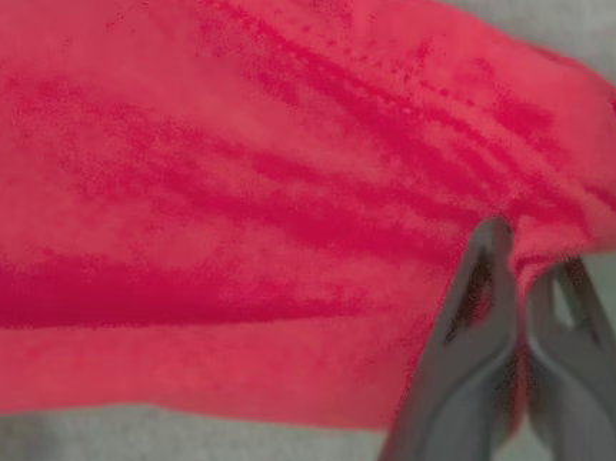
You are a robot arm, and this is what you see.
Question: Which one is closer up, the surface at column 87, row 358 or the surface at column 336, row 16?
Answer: The surface at column 336, row 16

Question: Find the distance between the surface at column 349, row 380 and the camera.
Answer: 0.127 m

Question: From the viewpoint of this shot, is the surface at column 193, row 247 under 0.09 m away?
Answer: No

